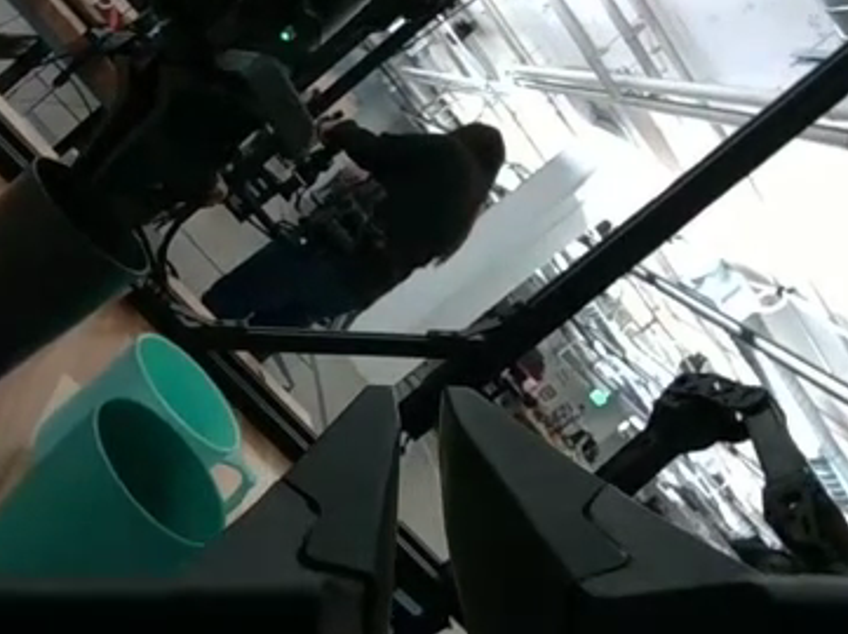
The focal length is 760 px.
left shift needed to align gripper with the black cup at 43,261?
yes

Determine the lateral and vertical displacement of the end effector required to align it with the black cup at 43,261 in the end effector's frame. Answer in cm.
15.9 cm left, 5.2 cm down

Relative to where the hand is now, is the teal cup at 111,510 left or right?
left

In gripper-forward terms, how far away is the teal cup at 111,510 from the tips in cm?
14.5 cm

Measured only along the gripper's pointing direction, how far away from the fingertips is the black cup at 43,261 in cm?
24.2 cm

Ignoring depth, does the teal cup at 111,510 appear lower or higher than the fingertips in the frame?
lower

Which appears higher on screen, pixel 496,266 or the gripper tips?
pixel 496,266

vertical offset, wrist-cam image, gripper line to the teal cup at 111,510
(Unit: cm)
12.0 cm down

